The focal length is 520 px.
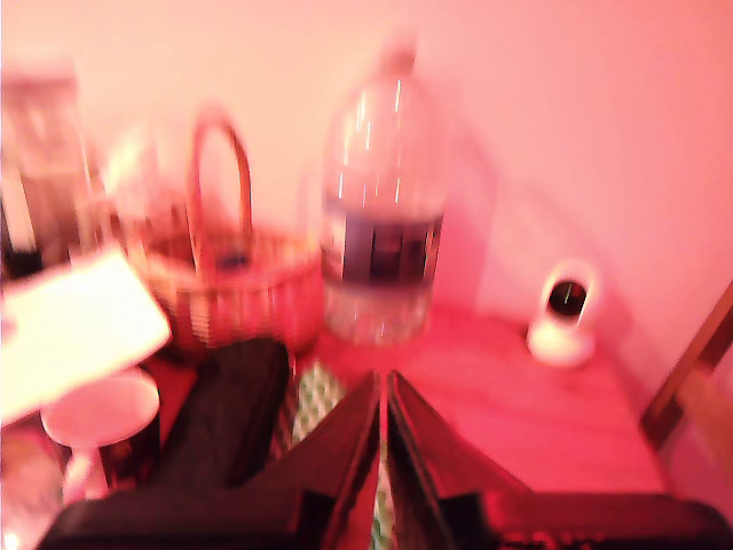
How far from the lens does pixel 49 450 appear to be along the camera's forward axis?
1.508 feet

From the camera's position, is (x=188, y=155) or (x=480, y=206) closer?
(x=188, y=155)

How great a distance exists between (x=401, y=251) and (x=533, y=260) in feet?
0.692

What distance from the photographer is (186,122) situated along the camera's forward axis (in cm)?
72.2

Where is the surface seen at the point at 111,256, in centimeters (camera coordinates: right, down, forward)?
(-29.5, -2.5, 58.7)

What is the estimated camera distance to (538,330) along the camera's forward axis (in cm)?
66.2

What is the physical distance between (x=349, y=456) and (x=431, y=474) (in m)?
0.014

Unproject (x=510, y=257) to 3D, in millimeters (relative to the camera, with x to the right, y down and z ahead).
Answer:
(186, -28, 707)

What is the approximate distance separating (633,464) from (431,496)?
20.24 inches

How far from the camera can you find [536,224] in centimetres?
68.0

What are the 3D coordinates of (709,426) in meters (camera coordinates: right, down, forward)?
(0.374, 0.166, 0.579)

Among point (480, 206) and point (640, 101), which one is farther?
point (480, 206)

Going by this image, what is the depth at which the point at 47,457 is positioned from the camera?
17.84 inches

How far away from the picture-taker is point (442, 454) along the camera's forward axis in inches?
3.46

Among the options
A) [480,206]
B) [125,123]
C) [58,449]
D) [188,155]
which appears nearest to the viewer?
[58,449]

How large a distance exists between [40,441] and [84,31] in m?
0.539

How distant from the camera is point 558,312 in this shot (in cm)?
63.3

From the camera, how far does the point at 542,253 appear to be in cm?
69.5

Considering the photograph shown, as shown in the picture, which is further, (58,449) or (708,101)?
(708,101)

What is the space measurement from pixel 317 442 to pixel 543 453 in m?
0.473

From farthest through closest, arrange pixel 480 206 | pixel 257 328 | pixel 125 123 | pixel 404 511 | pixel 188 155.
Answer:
pixel 125 123 > pixel 480 206 > pixel 257 328 > pixel 188 155 > pixel 404 511

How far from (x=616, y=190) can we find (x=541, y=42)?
0.654 ft

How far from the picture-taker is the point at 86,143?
2.476 feet
